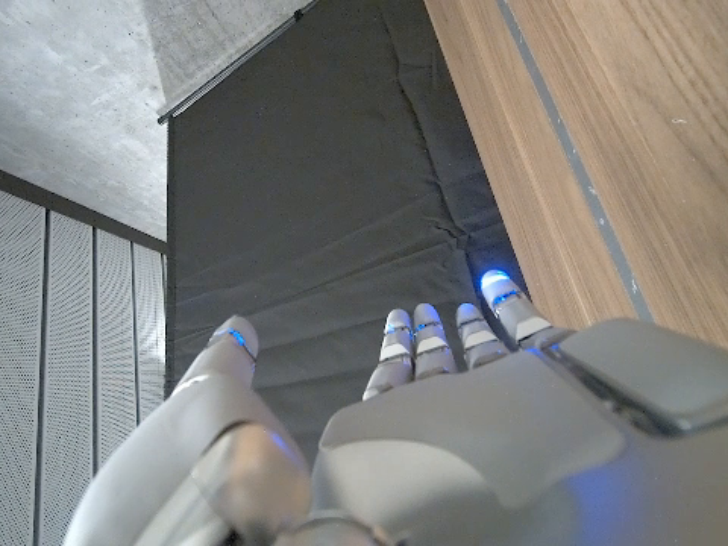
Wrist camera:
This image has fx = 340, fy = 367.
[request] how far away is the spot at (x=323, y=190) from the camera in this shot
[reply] 817mm
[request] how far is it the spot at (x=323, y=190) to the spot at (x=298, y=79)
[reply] 344mm
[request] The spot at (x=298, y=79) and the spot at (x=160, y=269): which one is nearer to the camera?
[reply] The spot at (x=298, y=79)
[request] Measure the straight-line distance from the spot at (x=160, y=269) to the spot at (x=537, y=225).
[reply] 1924mm
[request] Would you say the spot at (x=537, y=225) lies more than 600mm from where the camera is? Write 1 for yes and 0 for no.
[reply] 0
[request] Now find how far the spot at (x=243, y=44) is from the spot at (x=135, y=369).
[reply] 1330mm
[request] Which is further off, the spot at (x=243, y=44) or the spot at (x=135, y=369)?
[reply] The spot at (x=135, y=369)
